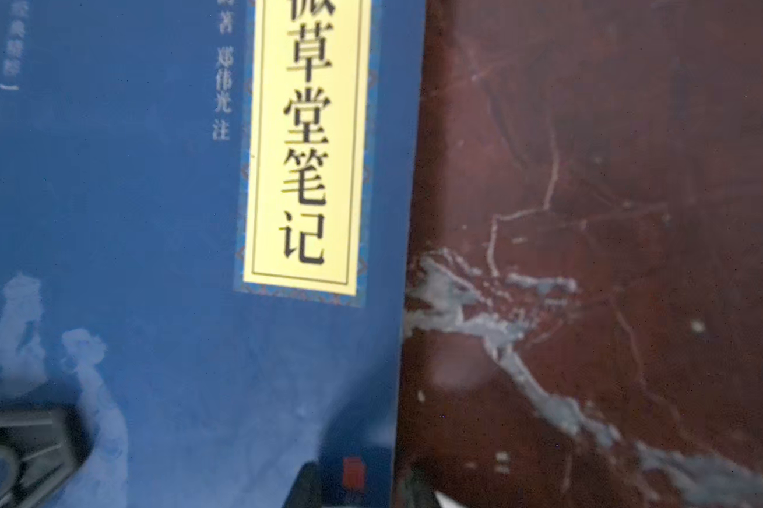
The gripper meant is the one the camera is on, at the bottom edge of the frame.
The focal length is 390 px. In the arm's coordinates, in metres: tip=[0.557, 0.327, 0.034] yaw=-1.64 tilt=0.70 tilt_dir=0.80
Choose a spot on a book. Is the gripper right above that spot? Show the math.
Book: pixel (168, 239)
Where the gripper would land: (361, 482)
Gap right in the picture ≈ -0.050 m
Gap up in the picture ≈ 0.055 m
Picture right, in the arm's axes = (cos(yaw), sin(yaw)) = (cos(-1.64), sin(-1.64)) = (-0.069, -0.998)
Picture up, in the arm's axes = (-sin(yaw), cos(yaw)) = (0.998, -0.069)
Move = gap right · picture right + gap up · picture up = -0.050 · (-0.069, -0.998) + 0.055 · (0.998, -0.069) = (0.058, 0.046) m
Target = tip + move = (0.557, 0.327) + (0.058, 0.046) = (0.615, 0.373) m
Length of the move = √(0.058² + 0.046²) = 0.074 m
Lined up (within 0.02 m)? 0.074 ≥ 0.02, so no
